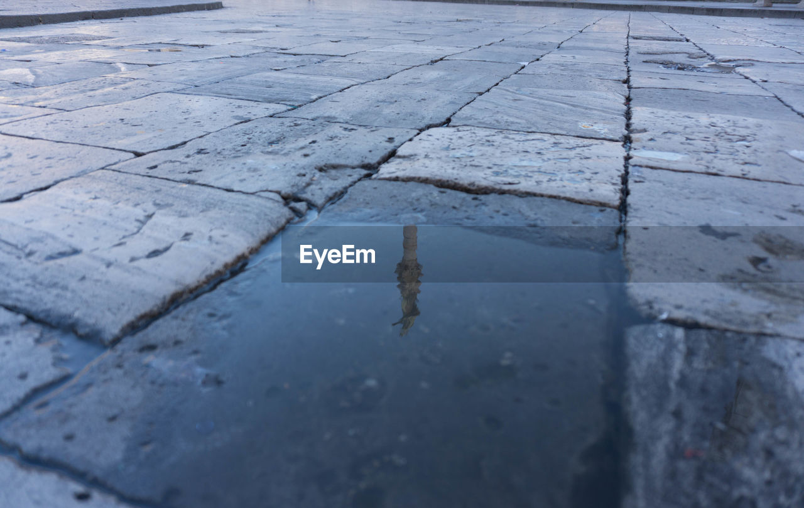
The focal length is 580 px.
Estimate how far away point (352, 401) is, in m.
0.659
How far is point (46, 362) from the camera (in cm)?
69.9
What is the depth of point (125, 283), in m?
0.820
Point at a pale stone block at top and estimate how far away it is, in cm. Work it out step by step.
Location: (271, 154)
Endpoints: (117, 169), (413, 135)
Apparent size = √((413 − 117)² + (169 − 135)²) = 298 px
Physical size ≈ 65.0 cm
Distance from the camera = focal length × physical size ÷ apparent size = 580 × 65.0 ÷ 298 = 126.5 cm
